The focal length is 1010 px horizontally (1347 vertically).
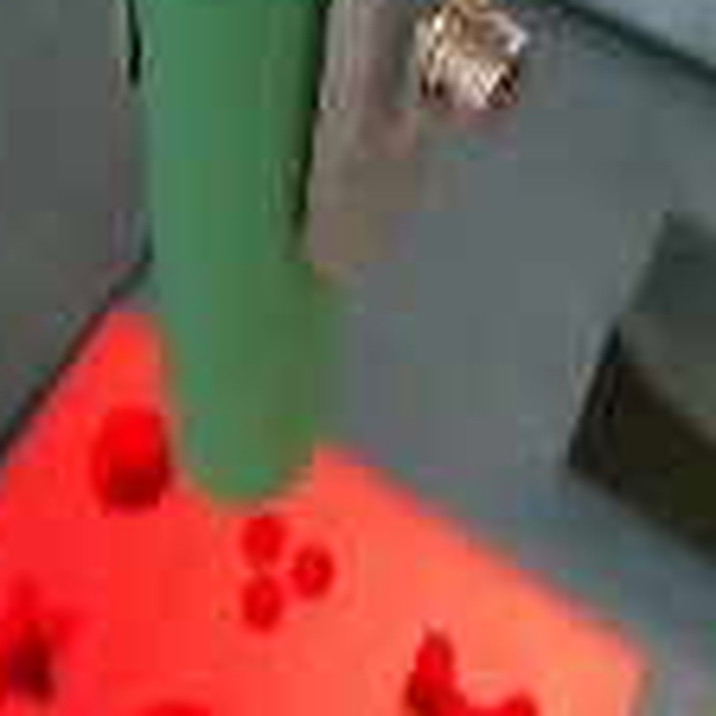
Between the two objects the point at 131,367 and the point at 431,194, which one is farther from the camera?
the point at 431,194

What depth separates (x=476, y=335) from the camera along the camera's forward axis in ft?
1.630

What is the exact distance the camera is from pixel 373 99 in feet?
0.381

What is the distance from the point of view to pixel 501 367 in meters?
0.489

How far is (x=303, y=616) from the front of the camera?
0.364m

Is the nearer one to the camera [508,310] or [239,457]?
[239,457]

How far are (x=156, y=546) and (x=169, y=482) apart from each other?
0.178 ft

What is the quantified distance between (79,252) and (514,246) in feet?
0.717

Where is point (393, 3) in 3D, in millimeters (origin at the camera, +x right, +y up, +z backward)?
(4, 29, -109)

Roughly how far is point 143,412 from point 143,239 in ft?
0.374

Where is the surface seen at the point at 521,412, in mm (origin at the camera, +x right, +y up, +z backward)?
(73, -18, -478)

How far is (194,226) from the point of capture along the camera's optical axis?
0.464 feet

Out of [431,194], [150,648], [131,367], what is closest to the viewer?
[150,648]

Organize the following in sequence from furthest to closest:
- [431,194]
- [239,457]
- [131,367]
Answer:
[431,194], [131,367], [239,457]

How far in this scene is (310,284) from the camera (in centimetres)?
15.5

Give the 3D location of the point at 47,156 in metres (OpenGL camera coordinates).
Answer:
(-0.145, 0.071, -0.454)

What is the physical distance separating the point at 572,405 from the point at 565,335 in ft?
0.103

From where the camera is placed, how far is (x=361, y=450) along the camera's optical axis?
1.506 feet

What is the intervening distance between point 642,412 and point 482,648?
109 millimetres

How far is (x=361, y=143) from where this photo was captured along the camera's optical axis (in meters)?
0.122

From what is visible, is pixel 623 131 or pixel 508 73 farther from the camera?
pixel 623 131

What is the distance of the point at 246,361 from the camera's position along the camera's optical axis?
0.161 m

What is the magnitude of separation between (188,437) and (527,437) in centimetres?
30.7
